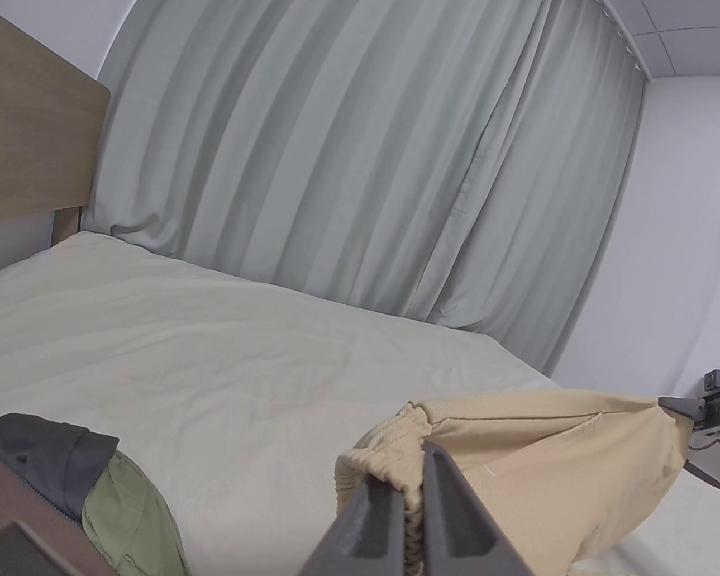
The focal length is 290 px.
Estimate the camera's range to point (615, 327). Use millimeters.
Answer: Estimated at 1506 mm.
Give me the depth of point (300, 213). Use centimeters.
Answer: About 111.3 cm from the camera.
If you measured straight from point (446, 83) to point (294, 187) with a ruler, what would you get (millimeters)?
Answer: Straight line: 797 mm.
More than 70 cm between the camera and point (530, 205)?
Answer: yes
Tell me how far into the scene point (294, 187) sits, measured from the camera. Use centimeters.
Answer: Looks like 105.5 cm.
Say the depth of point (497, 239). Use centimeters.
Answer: I'd say 137.6 cm.
